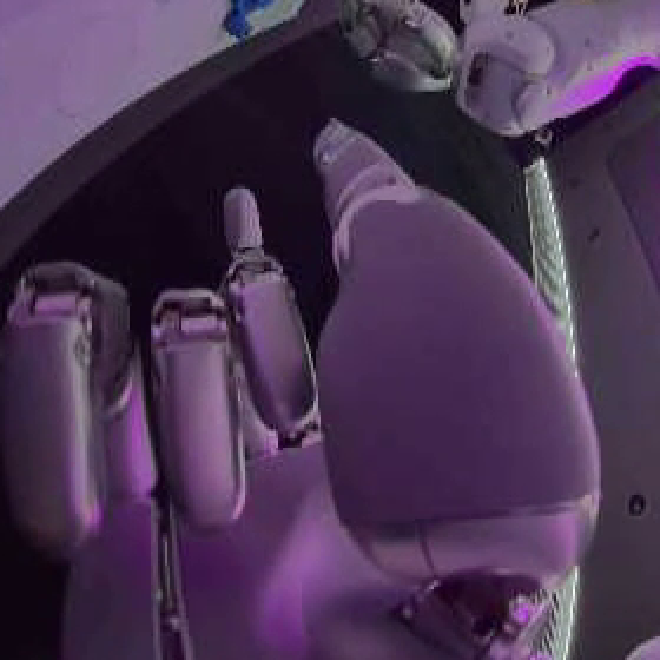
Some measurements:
camera-to-point at <203, 5> distance - 174 millimeters
closer: the point at <133, 126> or the point at <107, 38> - The point at <107, 38>
the point at <50, 192> camera depth - 178 millimeters
